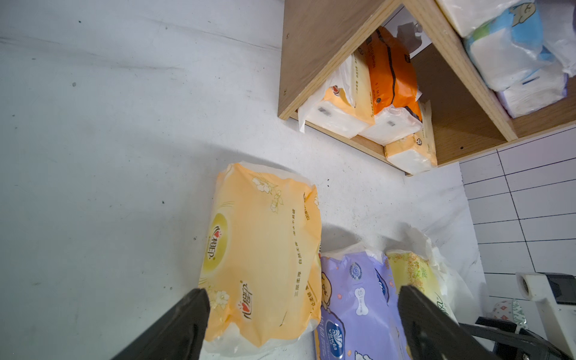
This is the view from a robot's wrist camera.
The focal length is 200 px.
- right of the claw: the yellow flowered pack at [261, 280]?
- no
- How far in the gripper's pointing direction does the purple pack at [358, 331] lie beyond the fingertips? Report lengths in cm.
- 4 centimetres
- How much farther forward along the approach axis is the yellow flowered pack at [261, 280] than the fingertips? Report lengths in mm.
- 35 millimetres
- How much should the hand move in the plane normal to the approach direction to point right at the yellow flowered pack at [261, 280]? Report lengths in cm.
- left by 2 centimetres, then down by 4 centimetres
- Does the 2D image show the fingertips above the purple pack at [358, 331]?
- yes
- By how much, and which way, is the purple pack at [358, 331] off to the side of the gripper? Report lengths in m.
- right by 0.06 metres
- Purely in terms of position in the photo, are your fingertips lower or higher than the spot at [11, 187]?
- lower
